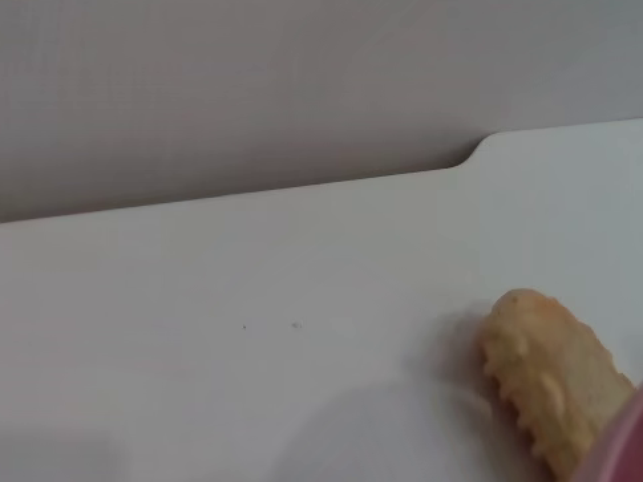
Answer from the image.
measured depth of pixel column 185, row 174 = 42.6 centimeters
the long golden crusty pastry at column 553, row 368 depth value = 35.9 centimeters
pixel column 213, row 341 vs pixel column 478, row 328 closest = Pixel column 213, row 341
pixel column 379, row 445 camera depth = 35.0 centimeters
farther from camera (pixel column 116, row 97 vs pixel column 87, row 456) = Pixel column 116, row 97
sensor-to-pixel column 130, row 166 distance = 40.3 centimeters
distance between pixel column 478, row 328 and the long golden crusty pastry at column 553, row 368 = 5.9 centimeters
